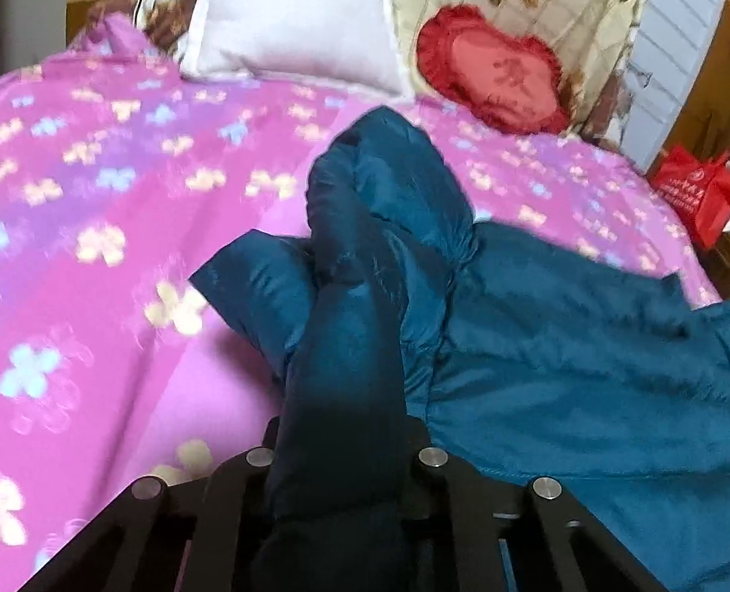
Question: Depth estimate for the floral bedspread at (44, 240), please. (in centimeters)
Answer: about 19.3 centimeters

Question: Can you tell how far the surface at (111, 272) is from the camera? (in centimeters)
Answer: about 19.4 centimeters

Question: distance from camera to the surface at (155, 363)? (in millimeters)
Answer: about 167 millimeters

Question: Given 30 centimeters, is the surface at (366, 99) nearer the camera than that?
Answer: no

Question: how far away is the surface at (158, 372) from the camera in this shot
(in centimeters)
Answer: about 16.5 centimeters

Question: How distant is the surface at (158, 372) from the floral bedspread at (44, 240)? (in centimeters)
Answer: about 15.1 centimeters

